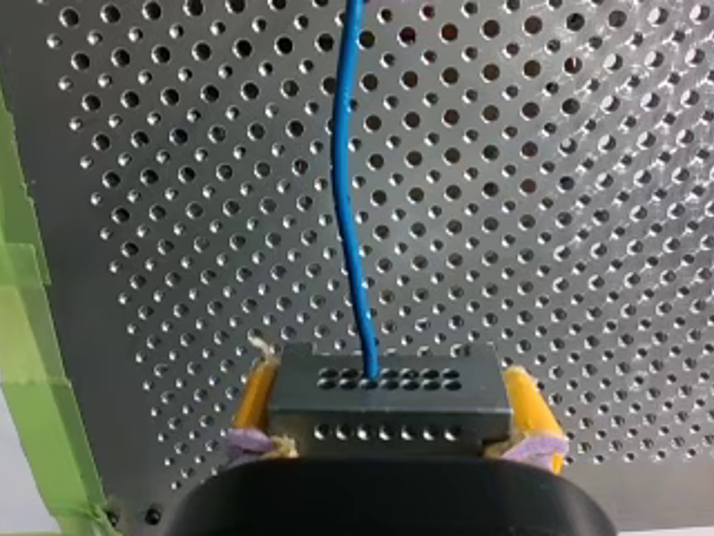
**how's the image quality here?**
It's a bit soft and low-res, with shiny glare toward the upper right.

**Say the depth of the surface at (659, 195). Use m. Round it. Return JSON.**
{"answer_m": 0.36}

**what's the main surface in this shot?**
Metal sheet full of round holes

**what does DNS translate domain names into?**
IP addresses

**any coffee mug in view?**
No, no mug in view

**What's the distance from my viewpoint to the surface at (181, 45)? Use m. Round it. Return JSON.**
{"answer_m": 0.34}

